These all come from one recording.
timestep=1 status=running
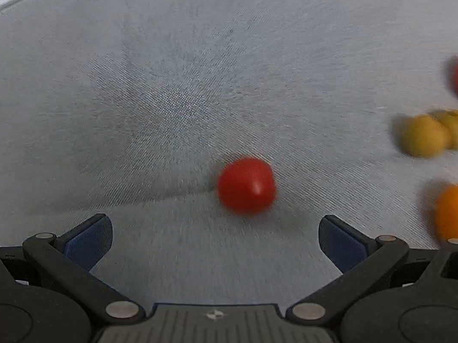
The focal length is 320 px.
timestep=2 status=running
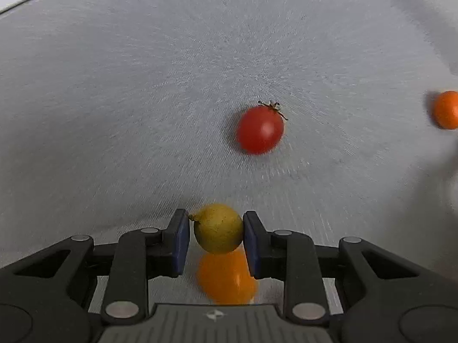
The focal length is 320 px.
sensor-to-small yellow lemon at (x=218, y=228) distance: 12.9 cm.
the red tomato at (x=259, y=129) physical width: 3.0 cm.
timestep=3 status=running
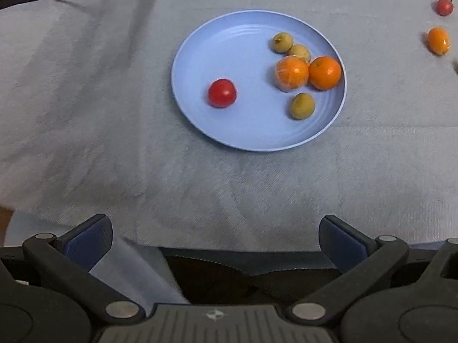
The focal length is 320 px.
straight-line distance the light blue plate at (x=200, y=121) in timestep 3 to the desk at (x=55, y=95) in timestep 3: 14.9 cm.
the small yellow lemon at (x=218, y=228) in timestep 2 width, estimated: 2.1 cm.
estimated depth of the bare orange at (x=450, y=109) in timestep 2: 22.7 cm.
